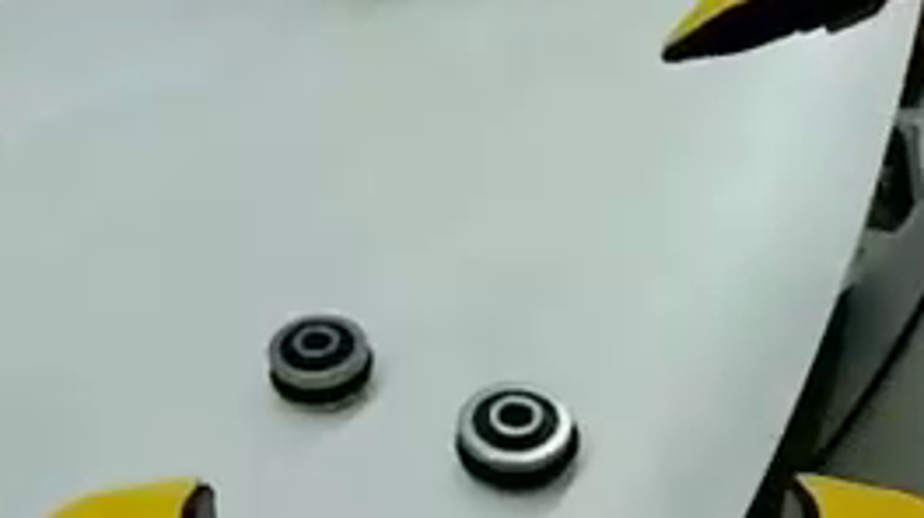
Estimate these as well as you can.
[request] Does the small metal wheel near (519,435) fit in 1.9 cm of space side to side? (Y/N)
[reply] N
